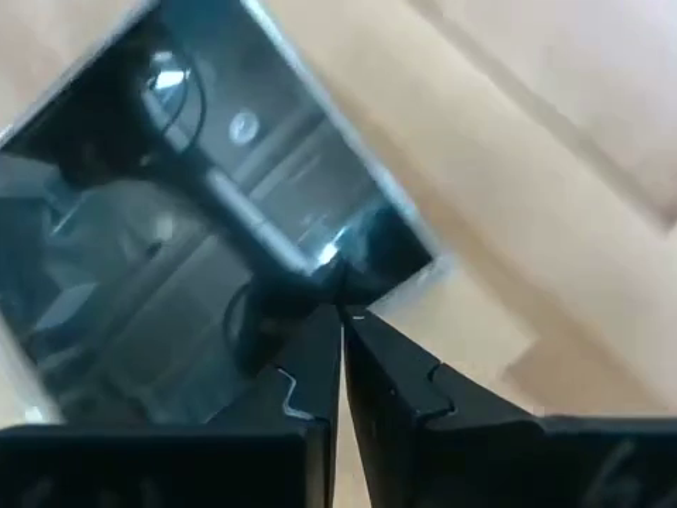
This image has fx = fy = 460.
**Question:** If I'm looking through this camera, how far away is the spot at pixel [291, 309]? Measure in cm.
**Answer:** 14 cm

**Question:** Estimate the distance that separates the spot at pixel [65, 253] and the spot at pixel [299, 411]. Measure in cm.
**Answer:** 13 cm

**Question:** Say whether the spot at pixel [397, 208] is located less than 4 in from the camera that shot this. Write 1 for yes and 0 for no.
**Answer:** 0

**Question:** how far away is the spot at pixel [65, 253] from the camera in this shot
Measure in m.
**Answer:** 0.16 m

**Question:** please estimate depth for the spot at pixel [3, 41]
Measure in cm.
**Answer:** 16 cm

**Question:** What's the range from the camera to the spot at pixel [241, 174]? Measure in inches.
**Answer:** 6 in

